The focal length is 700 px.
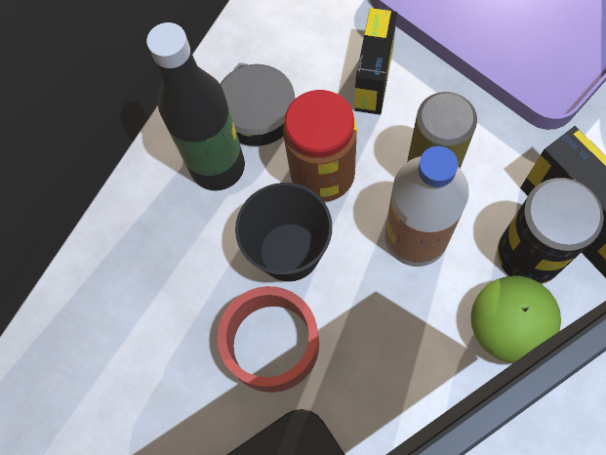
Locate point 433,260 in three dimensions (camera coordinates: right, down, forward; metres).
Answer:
(0.131, 0.033, 0.701)

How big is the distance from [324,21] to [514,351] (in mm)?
429

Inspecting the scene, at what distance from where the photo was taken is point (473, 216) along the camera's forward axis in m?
0.724

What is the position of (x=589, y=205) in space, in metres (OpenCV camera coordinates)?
(0.243, -0.019, 0.593)

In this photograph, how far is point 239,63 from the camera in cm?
78.9

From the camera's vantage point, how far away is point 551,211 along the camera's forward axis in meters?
0.593

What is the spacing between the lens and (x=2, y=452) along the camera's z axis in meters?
0.671

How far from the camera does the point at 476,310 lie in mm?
640

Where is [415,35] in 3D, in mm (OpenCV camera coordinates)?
(126, -215, 791)

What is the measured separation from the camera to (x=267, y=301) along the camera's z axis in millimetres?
682

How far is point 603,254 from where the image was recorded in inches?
26.35

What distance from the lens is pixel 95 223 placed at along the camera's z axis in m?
0.744

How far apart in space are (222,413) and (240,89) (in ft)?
1.092

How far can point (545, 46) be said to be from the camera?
0.783 metres
